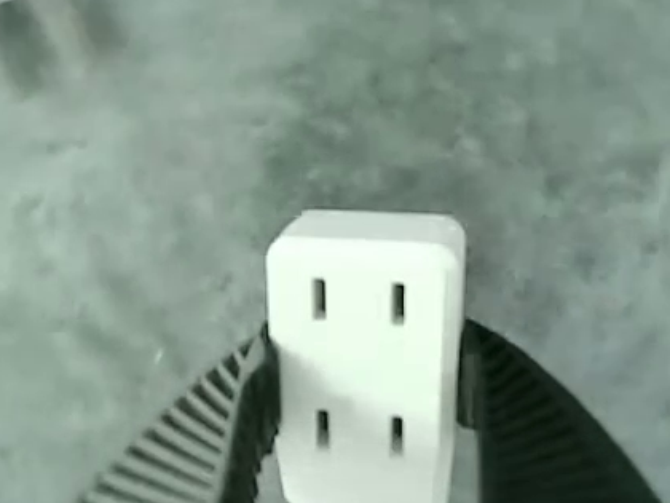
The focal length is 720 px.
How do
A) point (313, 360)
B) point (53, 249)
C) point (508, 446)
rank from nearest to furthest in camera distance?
point (508, 446) → point (313, 360) → point (53, 249)

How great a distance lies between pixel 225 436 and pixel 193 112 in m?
0.060

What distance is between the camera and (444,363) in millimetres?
112

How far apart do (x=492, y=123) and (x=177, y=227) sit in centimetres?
6.2

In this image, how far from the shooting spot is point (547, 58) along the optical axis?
5.11 inches

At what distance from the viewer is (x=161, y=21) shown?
12.5 centimetres

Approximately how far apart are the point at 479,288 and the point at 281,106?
0.174 feet

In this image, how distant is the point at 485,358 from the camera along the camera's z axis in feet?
0.378

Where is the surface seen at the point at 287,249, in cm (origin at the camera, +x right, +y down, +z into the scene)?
(-0.7, 0.0, 11.1)

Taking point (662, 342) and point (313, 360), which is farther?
point (662, 342)

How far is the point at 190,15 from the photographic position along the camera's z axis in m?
0.124

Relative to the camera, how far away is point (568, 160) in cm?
13.6

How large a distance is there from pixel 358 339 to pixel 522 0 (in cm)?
6.7

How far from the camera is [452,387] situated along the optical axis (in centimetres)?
11.5

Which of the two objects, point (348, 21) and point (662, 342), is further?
point (662, 342)

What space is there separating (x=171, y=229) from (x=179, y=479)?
0.187 feet

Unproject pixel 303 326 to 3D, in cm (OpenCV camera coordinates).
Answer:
(-0.5, 1.2, 11.4)

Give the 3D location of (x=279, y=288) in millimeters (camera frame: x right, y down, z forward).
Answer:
(-9, 6, 113)

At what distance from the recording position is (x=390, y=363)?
11.3cm

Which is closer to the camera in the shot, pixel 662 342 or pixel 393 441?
pixel 393 441

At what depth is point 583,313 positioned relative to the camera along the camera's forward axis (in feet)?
0.482

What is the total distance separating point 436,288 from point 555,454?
0.029 m

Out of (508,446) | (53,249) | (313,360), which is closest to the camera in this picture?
(508,446)
